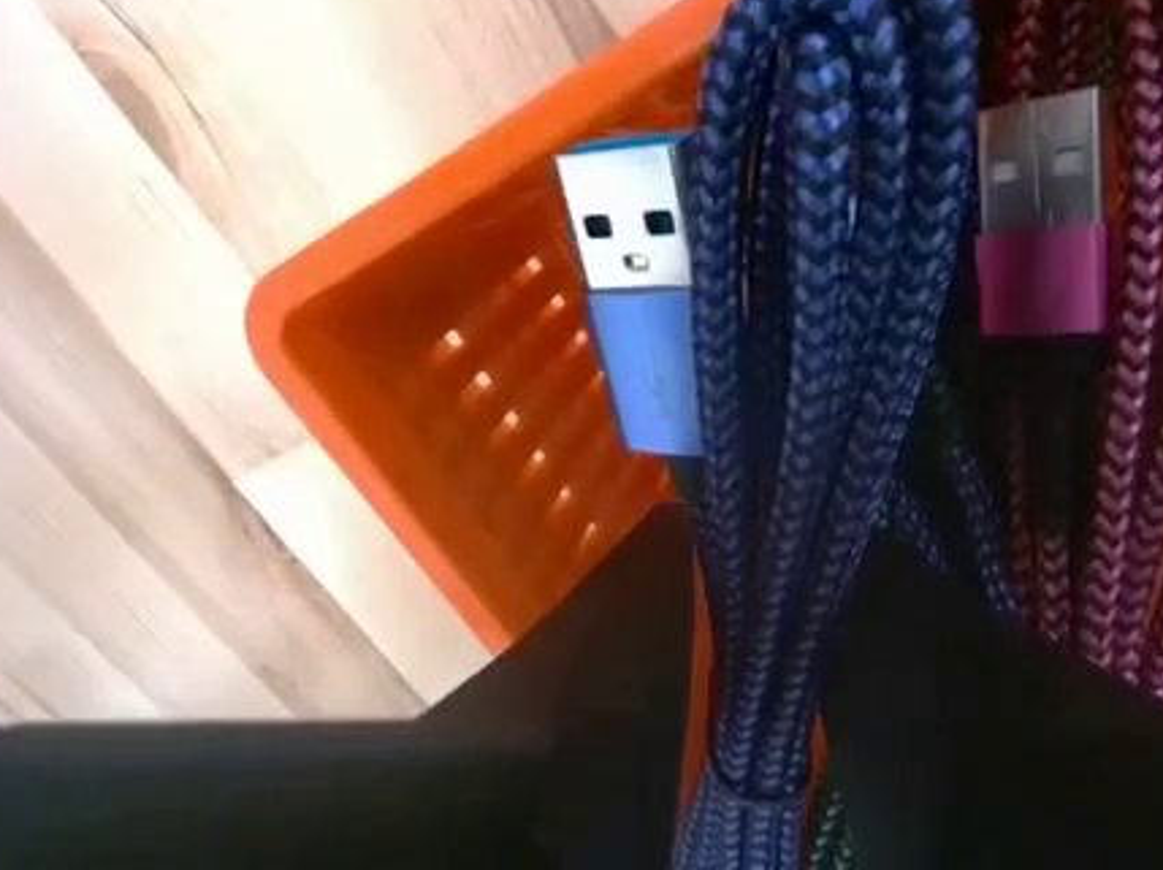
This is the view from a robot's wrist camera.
At full length, the blue USB plug measures close to 31 mm.
In this photo, of the orange basket and the blue USB plug, the one closer to the camera is the blue USB plug.
Taking depth into account, the orange basket near (424, 353) and the blue USB plug near (624, 169) are 48 mm apart.
